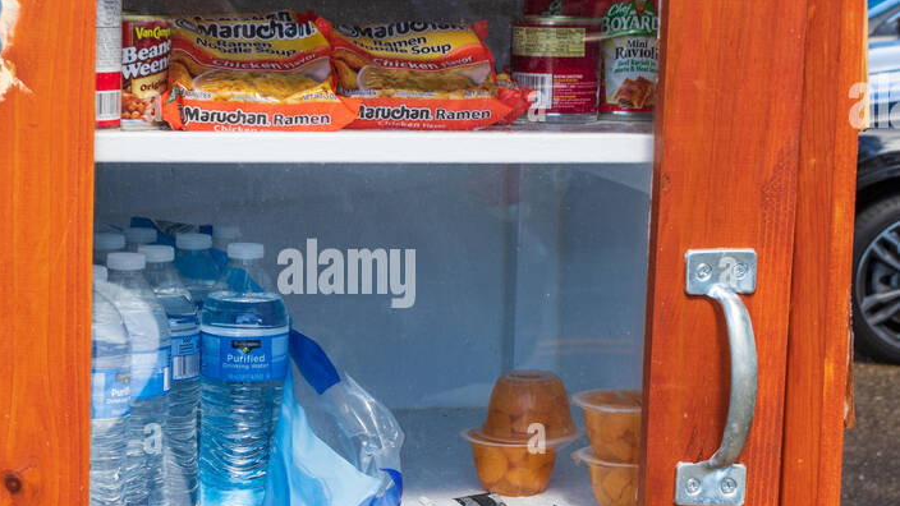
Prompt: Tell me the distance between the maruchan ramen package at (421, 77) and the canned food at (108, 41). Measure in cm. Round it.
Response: 28 cm

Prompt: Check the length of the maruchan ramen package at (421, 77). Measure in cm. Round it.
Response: 15 cm

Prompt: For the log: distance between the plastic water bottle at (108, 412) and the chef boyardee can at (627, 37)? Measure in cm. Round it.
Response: 44 cm

